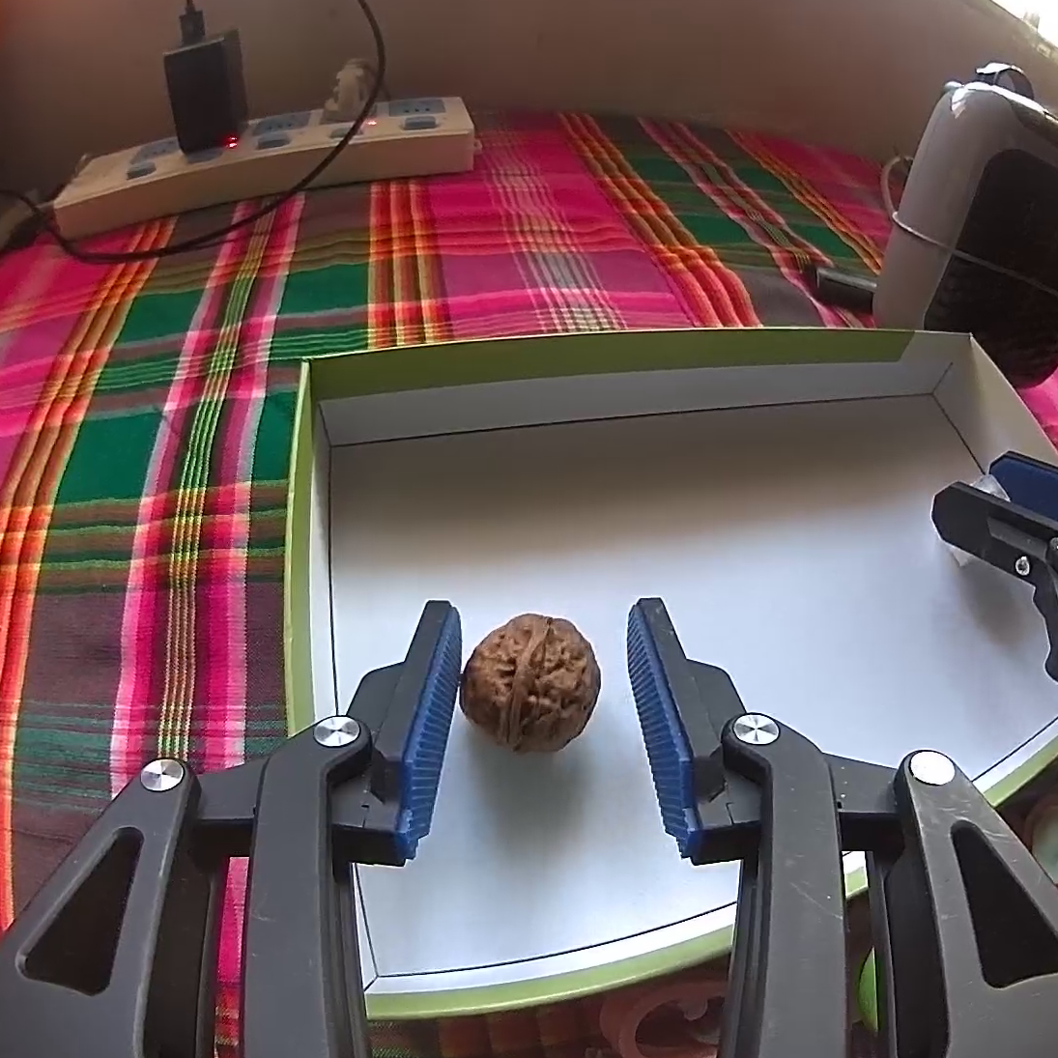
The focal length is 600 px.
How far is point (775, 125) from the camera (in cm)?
42.0
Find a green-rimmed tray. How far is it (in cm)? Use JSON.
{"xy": [592, 360], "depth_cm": 16.6}
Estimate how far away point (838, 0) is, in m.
0.325
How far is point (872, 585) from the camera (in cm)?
15.7
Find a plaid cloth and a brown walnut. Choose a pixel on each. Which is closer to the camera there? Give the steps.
Plaid cloth: pixel (156, 386), depth ≈ 18.2 cm
Brown walnut: pixel (529, 682), depth ≈ 11.0 cm
Compare the depths: 11.0 < 18.2
Answer: brown walnut
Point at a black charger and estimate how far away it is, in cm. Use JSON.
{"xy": [205, 89], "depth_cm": 23.8}
